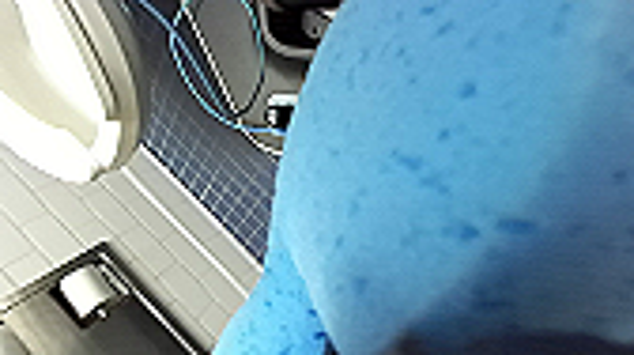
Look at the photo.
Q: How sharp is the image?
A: The image is rather soft and blurry, with little fine detail.
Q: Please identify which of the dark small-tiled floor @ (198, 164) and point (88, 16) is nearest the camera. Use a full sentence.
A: Comparing how far the dark small-tiled floor @ (198, 164) and point (88, 16) are from the camera, the nearer is point (88, 16).
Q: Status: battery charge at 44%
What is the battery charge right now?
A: The battery charge is at 44%.
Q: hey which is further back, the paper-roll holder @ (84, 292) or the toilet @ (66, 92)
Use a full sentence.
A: In this photo, of the paper-roll holder @ (84, 292) and the toilet @ (66, 92), the more distant one is the paper-roll holder.
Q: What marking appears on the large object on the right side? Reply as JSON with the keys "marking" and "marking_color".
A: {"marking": "scattered specks and spots", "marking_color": "dark blue"}
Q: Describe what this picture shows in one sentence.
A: A tilted view of a bathroom shows part of a white toilet, a paper roll, a tiled floor and wall, some loose cables, and a large blue speckled object filling the right side.
